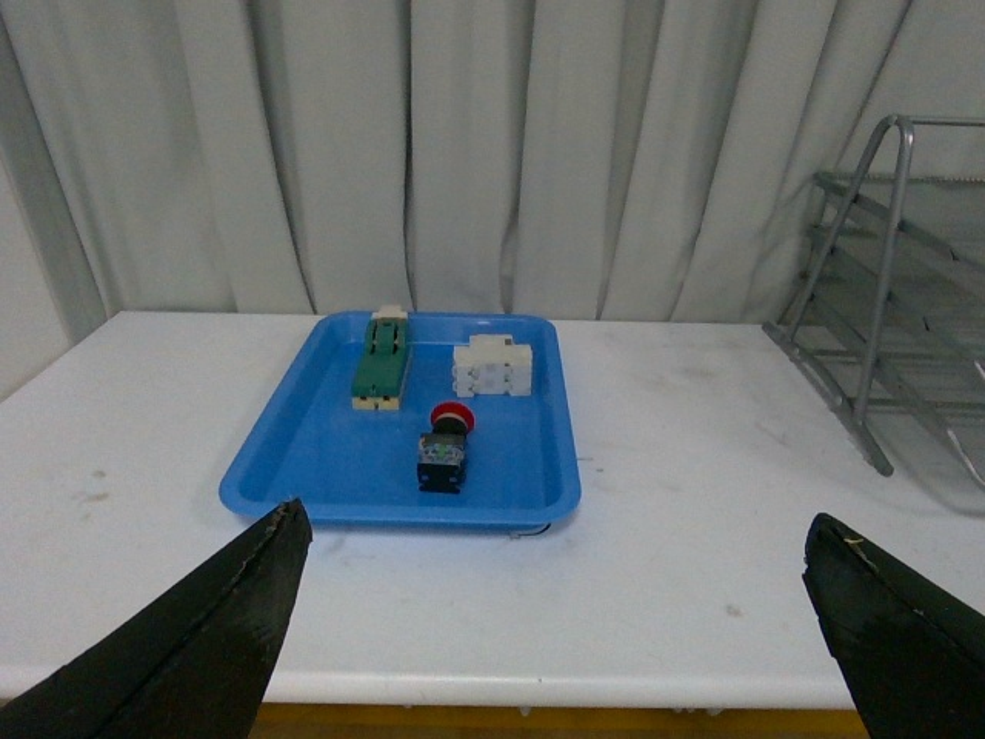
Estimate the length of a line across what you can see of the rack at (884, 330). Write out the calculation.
Actual size ≈ 29.0 cm
Opposite edges: (874, 128), (874, 467)
Size in pixels = 467 - 128 = 339 px
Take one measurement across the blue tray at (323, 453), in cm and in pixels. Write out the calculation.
Actual size ≈ 25.9 cm
Opposite edges: (261, 415), (570, 425)
Size in pixels = √((570 - 261)² + (425 - 415)²) = 309 px
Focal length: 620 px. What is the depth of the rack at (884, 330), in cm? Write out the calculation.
Depth = focal length × actual size / size in pixels = 620 × 29.0 / 339 = 53.0 cm
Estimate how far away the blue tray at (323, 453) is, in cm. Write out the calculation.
Depth = focal length × actual size / size in pixels = 620 × 25.9 / 309 = 52.0 cm
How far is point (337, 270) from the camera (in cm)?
69.9
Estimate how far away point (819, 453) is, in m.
0.534
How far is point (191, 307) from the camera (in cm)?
73.8
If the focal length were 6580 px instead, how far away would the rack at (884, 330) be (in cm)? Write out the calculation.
Depth = focal length × actual size / size in pixels = 6580 × 29.0 / 339 = 562.9 cm
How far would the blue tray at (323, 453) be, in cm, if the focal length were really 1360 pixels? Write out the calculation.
Depth = focal length × actual size / size in pixels = 1360 × 25.9 / 309 = 114.0 cm
